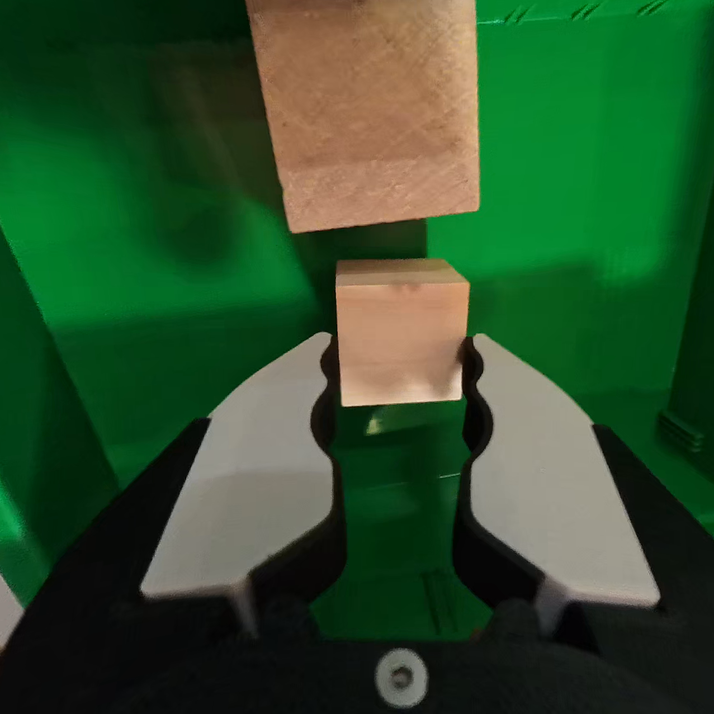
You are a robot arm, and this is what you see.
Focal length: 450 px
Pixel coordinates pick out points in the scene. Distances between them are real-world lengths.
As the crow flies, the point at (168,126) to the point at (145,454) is 0.130 m.
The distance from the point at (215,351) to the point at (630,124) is 0.180 m.
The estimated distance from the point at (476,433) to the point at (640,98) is 0.144 m.
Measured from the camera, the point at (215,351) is 0.187 m away.
